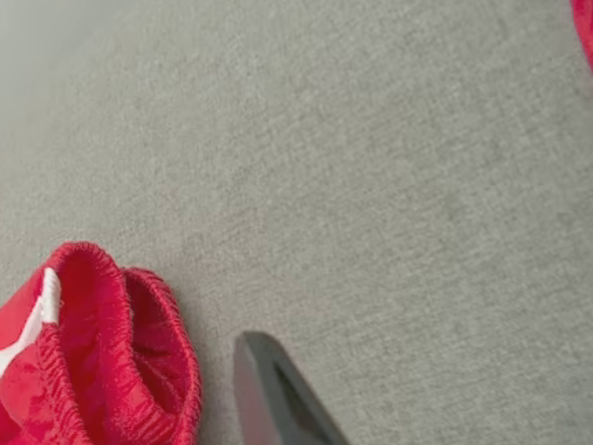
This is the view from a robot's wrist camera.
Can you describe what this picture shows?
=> A plain grey surface with crumpled red fabric with a white stripe at the lower left, a bit of red at the top right edge, and a blurry dark gripper finger at the bottom.
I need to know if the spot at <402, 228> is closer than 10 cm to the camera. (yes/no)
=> no
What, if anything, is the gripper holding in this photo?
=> Nothing visible
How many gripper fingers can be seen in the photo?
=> One
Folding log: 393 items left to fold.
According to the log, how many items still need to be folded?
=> There are 393 items left to fold.
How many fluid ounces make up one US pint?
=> 16 fluid ounces
